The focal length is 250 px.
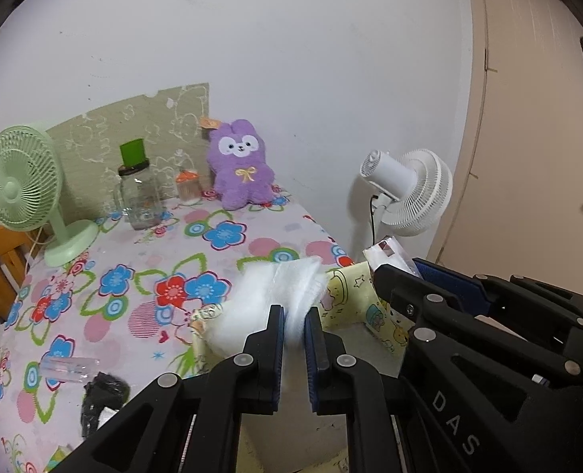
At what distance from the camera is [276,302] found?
0.12 meters

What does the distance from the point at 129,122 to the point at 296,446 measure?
0.66 meters

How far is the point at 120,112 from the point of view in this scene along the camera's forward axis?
1.367ft

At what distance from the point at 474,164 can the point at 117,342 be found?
127.9 centimetres

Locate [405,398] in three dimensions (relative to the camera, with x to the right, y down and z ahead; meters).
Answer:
(0.035, 0.050, 0.058)

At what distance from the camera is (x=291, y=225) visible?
0.47 meters

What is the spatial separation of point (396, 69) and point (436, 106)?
276 mm

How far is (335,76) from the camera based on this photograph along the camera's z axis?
1.903 feet

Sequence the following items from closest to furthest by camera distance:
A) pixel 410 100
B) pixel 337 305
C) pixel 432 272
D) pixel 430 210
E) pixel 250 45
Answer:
pixel 432 272, pixel 337 305, pixel 250 45, pixel 430 210, pixel 410 100

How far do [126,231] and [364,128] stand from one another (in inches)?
28.62

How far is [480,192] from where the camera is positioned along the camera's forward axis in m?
0.84

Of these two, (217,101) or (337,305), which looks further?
(217,101)

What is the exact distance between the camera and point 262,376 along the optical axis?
7.0cm

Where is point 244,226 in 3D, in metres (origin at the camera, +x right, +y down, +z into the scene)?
(-0.090, -0.019, 0.464)

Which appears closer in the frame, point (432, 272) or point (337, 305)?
point (432, 272)

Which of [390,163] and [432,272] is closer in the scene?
[432,272]

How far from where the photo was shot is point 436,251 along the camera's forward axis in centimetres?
115.8

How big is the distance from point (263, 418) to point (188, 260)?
0.28 meters

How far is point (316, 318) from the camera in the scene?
10.4 cm

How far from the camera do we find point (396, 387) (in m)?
0.06

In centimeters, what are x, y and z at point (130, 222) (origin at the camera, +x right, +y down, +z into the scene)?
(-34.6, -3.4, 44.7)

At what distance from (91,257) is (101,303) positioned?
0.16 metres

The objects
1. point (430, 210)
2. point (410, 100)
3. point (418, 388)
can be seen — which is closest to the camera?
point (418, 388)
